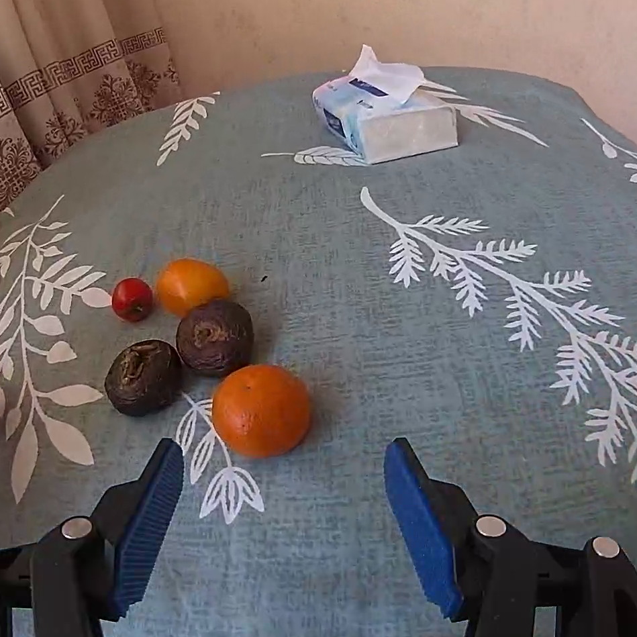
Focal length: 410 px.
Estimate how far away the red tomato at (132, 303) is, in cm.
24.8
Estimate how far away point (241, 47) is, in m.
0.944
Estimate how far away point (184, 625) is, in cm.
12.5
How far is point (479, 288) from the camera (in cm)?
20.4
